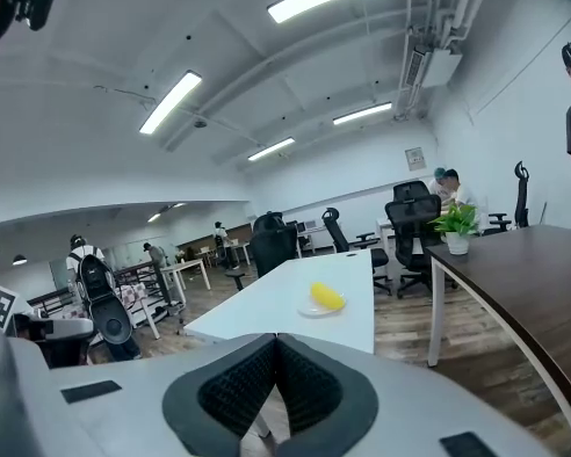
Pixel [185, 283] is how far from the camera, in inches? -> Looks like 193 in.
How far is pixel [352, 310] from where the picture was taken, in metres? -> Estimated at 0.43 m.
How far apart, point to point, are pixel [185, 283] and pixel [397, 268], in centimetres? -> About 561 cm.
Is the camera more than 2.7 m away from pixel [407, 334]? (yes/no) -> no
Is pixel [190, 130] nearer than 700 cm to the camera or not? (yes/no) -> yes
